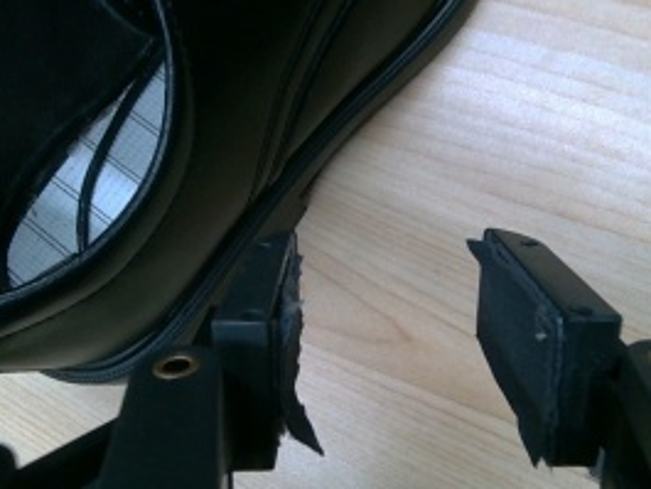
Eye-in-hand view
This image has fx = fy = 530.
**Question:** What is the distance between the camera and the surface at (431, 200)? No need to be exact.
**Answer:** The depth of the surface at (431, 200) is 18 centimetres.

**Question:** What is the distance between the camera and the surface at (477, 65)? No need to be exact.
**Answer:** The depth of the surface at (477, 65) is 18 centimetres.

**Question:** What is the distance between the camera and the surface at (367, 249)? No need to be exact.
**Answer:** The depth of the surface at (367, 249) is 18 centimetres.

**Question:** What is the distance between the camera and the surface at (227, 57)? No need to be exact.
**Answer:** The depth of the surface at (227, 57) is 11 centimetres.

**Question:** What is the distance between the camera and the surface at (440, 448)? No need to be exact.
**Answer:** The depth of the surface at (440, 448) is 17 centimetres.

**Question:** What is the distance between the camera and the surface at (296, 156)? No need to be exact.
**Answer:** The depth of the surface at (296, 156) is 16 centimetres.

